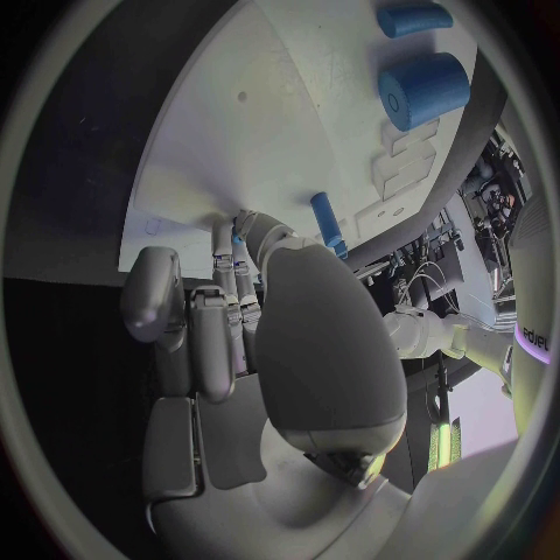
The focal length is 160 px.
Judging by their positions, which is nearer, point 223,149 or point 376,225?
point 223,149

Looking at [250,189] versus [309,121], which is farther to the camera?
[250,189]

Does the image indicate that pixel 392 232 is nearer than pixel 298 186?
No

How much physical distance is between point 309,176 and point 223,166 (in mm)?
64

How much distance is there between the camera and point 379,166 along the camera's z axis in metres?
0.118

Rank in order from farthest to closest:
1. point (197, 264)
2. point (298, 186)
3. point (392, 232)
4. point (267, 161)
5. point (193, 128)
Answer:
1. point (392, 232)
2. point (197, 264)
3. point (298, 186)
4. point (267, 161)
5. point (193, 128)

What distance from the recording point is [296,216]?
0.506 ft

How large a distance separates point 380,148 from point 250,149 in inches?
4.86

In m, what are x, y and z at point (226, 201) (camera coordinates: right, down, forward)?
(-0.036, -0.046, 0.106)

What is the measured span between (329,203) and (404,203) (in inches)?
7.32

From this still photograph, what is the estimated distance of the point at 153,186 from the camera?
2.77 inches

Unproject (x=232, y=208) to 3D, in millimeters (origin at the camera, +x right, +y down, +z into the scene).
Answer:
(-33, -45, 115)

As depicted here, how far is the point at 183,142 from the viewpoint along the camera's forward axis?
59 mm

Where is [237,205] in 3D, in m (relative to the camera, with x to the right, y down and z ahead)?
(-0.030, -0.046, 0.114)

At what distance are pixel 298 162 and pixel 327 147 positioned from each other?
0.022 meters

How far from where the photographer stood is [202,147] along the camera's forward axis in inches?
2.59

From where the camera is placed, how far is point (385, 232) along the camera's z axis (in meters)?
0.334

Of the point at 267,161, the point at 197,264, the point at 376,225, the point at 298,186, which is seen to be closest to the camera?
the point at 267,161

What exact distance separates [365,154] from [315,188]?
5.8 centimetres

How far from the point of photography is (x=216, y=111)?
53 mm

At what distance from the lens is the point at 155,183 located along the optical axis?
0.070 m

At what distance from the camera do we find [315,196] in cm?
12.9

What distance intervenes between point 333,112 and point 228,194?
86 millimetres
